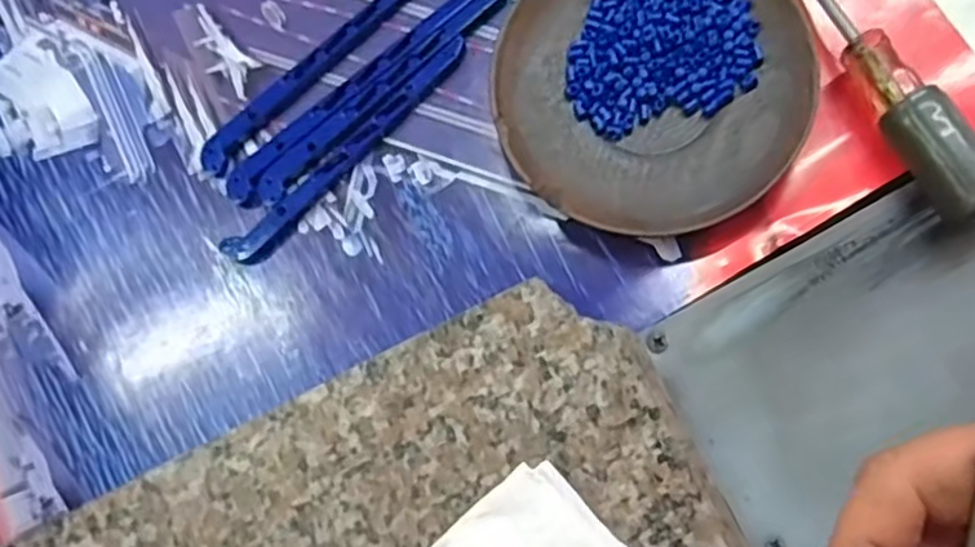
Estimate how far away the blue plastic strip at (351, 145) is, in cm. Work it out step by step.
Edges: (230, 260), (466, 48)
True size ≈ 12.2 cm
Size in pixels = sqrt((466 - 230)^2 + (260 - 48)^2) = 317 px
Focal length ≈ 770 px
Depth = focal length * true size / size in pixels = 770 * 12.2 / 317 = 29.6 cm
